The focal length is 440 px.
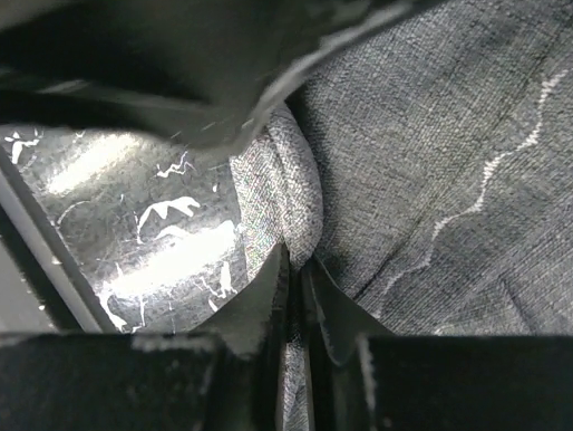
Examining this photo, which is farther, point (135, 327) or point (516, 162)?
point (135, 327)

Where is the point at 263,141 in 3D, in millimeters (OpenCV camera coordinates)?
(-7, -22, 129)

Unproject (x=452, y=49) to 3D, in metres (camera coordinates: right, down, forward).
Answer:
(0.043, -0.043, 0.111)

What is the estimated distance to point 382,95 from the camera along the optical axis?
0.119 meters

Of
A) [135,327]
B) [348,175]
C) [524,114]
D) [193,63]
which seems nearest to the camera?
[193,63]

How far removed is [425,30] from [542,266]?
7.4cm

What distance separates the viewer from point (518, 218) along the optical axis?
0.391 ft

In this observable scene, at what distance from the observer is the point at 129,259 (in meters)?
0.196

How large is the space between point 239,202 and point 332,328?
0.265ft

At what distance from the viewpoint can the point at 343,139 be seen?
12.7cm

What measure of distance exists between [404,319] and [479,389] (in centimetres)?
11.3

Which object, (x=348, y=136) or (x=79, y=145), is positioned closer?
(x=348, y=136)

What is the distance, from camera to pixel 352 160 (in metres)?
0.128

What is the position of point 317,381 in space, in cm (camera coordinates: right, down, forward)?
(0.6, 3.2, 8.5)

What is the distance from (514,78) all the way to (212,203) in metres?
0.108

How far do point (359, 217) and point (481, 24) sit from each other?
0.062m

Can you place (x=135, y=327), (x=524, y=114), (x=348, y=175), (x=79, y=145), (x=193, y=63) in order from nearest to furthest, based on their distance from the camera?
(x=193, y=63)
(x=524, y=114)
(x=348, y=175)
(x=79, y=145)
(x=135, y=327)

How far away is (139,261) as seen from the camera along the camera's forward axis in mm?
194

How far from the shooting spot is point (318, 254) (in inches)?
5.60

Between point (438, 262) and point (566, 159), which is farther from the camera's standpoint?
point (438, 262)

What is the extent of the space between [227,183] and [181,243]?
0.038 m

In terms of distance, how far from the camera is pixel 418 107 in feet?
0.386

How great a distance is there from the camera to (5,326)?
25.7 centimetres
